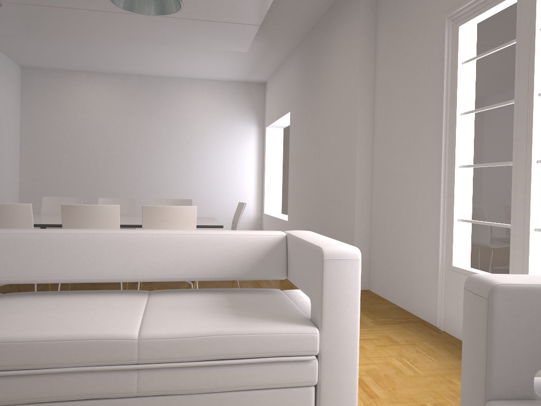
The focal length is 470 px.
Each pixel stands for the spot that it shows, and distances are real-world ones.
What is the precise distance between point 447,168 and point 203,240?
215cm

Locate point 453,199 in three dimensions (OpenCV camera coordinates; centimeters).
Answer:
(142, 5, 363)

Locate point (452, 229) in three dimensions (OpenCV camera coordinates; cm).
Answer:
(141, 28, 363)

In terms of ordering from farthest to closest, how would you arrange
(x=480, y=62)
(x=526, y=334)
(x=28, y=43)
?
(x=28, y=43) > (x=480, y=62) > (x=526, y=334)

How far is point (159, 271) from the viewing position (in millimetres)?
2464

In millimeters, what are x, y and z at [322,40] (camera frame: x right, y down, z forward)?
(718, -2105, 6460)

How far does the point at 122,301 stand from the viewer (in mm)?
2319

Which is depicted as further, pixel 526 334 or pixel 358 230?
pixel 358 230

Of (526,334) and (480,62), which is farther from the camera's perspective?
(480,62)

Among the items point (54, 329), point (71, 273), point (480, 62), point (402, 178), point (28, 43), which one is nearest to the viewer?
point (54, 329)

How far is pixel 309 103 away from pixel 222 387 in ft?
18.4

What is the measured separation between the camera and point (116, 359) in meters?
1.83

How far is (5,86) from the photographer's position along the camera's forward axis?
29.2 ft

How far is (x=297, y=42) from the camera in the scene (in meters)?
7.71

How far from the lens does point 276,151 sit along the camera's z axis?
10.6 meters

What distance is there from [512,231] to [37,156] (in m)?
9.47

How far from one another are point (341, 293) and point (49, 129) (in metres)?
9.48

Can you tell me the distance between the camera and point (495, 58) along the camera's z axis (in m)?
3.24

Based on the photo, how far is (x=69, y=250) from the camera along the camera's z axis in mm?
2395

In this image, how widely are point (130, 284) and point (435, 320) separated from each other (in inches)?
125

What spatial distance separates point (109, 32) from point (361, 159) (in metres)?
4.27

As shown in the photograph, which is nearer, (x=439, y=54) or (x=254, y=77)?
(x=439, y=54)

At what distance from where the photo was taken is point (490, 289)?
1.39 meters
